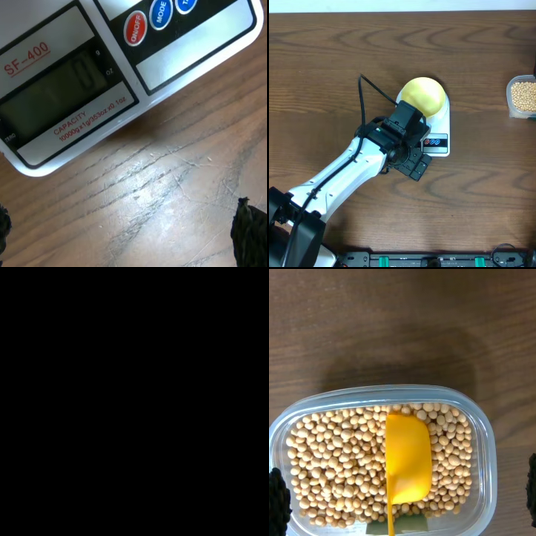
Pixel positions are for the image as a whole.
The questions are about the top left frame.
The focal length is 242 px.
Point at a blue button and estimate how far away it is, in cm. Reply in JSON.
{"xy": [161, 13], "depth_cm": 11.4}
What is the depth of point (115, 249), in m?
0.161
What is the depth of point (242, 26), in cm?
12.3
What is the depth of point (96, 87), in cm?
12.0
